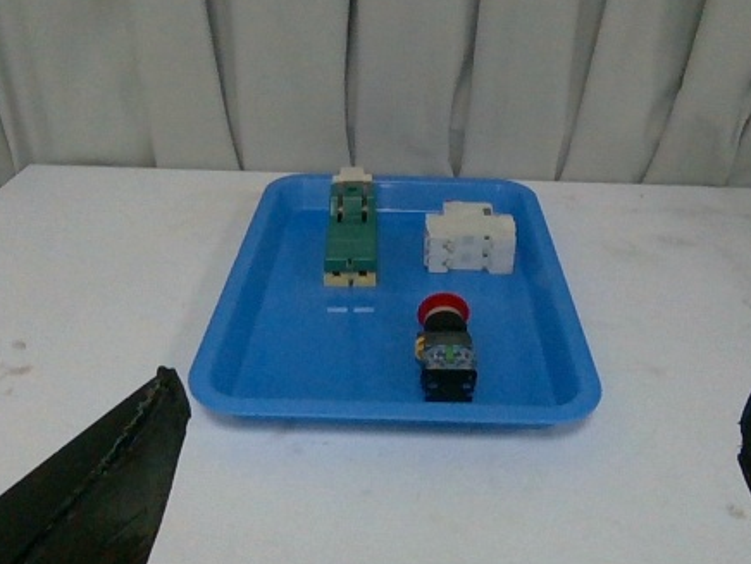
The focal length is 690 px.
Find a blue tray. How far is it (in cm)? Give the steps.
Location: (297, 347)
Opposite edges: (222, 294), (573, 305)
Apparent size = √((573 - 222)² + (305 - 294)²) = 351 px
True size ≈ 25.9 cm
Distance = focal length · true size / apparent size = 690 · 25.9 / 351 = 50.9 cm
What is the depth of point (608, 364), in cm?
50.0
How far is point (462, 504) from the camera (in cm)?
39.4
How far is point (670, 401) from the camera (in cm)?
46.8
